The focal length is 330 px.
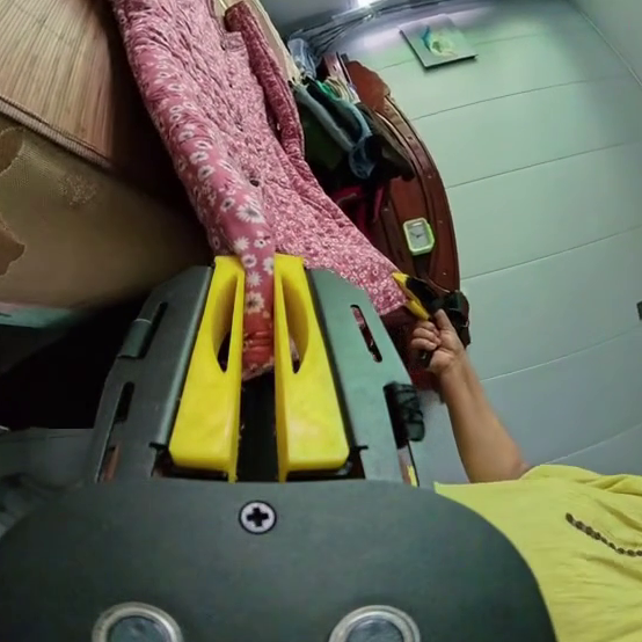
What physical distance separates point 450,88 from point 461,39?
0.564m

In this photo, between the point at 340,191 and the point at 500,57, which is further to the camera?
the point at 500,57

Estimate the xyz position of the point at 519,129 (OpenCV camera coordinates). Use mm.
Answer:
(1421, -1202, 1800)

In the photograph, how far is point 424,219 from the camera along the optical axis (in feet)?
5.913

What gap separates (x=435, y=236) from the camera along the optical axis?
1.814 m

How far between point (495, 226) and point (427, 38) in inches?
65.69

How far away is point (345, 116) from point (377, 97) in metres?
1.240

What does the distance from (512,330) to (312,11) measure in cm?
271.4

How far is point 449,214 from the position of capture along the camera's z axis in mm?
1851

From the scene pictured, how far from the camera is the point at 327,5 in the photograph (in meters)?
1.829

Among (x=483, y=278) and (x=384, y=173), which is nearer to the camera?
(x=384, y=173)

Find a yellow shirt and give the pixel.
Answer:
[590, 554]

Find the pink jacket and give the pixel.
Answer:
[206, 78]

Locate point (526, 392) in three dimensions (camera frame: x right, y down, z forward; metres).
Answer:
(1.196, 0.441, 1.737)

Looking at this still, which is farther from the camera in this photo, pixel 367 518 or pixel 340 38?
pixel 340 38

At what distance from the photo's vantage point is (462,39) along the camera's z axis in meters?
1.908

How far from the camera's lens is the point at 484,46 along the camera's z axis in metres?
1.871

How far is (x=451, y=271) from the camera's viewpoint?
1820 millimetres

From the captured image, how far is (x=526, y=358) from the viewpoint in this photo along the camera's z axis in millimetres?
1748
